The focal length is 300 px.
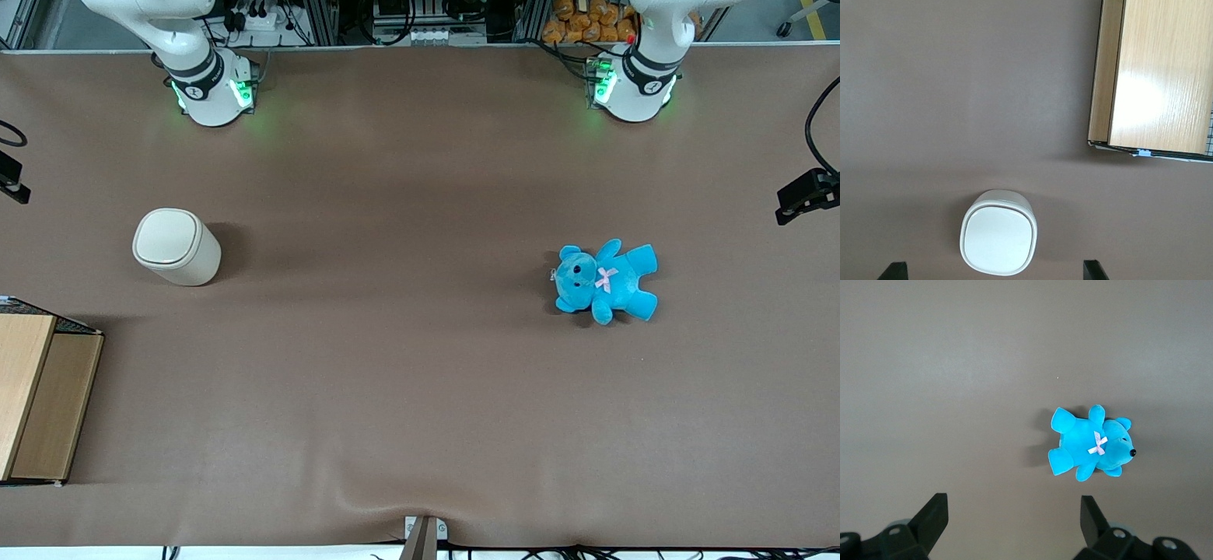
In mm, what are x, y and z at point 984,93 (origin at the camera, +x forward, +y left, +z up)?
(630, 88, 97)

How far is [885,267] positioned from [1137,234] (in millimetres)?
571

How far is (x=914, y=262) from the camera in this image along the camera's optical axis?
2.104 ft

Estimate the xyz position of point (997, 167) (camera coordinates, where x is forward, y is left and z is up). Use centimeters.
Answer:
(63.8, 6.2, -6.0)

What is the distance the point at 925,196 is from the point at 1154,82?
1.639 ft

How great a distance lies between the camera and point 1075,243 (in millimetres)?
650

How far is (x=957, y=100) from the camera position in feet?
2.063

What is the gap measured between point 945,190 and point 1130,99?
0.415 metres

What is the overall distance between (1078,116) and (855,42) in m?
0.494

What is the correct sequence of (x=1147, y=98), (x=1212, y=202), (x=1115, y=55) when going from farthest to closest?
(x=1212, y=202) > (x=1115, y=55) > (x=1147, y=98)

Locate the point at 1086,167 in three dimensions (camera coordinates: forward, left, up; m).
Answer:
(0.643, -0.129, -0.061)

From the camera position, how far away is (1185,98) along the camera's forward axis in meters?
0.481

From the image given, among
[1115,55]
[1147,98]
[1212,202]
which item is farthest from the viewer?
[1212,202]

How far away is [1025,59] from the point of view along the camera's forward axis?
62.9 cm

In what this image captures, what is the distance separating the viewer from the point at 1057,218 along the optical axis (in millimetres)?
646

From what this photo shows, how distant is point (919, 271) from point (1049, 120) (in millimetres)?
443

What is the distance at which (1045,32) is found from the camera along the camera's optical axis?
62.8cm

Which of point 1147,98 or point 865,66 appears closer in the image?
point 1147,98

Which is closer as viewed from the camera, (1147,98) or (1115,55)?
(1147,98)

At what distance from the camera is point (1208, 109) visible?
1.579 feet

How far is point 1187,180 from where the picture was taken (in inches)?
25.58

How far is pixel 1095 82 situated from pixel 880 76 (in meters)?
0.452
